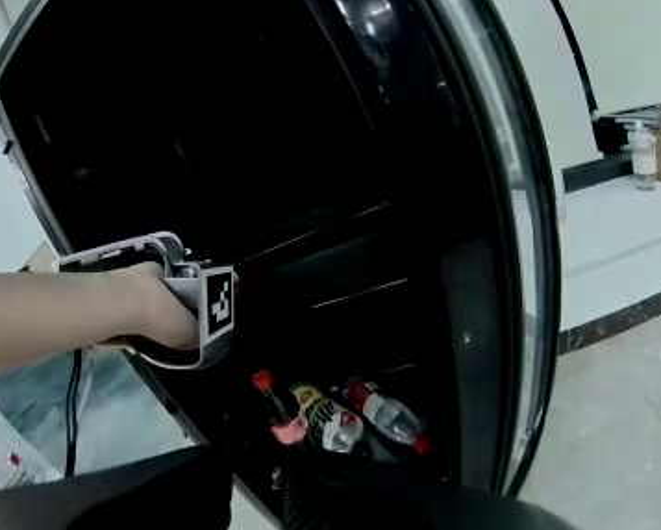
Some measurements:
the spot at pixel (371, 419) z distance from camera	0.491 m
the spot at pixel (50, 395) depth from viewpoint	0.506 m
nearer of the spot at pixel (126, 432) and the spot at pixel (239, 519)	The spot at pixel (239, 519)
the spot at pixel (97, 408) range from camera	0.644 m
